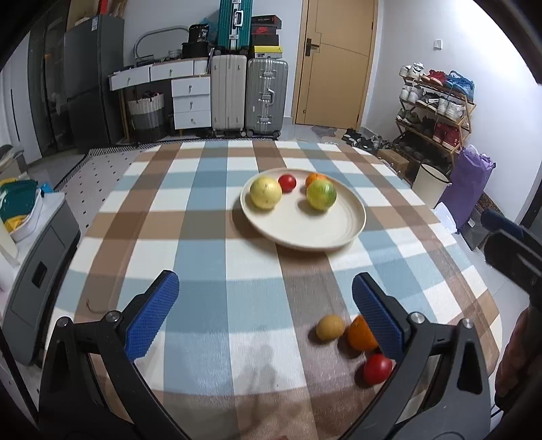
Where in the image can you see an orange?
[312, 177]

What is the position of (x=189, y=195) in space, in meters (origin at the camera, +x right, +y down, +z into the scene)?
(-0.158, -0.035, 0.414)

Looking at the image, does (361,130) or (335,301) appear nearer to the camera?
(335,301)

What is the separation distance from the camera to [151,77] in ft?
5.215

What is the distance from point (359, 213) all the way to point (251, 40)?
88.59 inches

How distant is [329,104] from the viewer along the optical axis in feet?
9.336

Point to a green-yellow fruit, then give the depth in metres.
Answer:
(321, 195), 0.366 metres

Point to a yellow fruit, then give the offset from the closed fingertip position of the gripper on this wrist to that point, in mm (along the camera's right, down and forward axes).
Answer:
(265, 193), offset (0, -67, 223)

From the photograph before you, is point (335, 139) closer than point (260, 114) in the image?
No

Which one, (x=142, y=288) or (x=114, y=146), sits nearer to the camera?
(x=142, y=288)

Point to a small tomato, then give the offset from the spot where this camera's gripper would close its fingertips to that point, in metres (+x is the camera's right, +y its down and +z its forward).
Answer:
[286,182], offset (0.044, -0.095, 0.296)

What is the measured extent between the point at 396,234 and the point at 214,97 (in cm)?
211.7

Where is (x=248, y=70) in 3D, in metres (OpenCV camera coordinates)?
(-0.175, -1.449, 1.767)

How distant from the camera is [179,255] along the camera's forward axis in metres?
0.294

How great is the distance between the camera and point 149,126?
1926 mm

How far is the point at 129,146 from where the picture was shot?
77.12 inches

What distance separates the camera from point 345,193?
1.389 ft

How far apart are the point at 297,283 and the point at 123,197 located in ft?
1.319

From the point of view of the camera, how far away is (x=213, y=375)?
16.8 cm

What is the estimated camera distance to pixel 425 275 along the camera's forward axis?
286 mm

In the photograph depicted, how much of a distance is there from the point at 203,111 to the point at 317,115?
184.1 centimetres
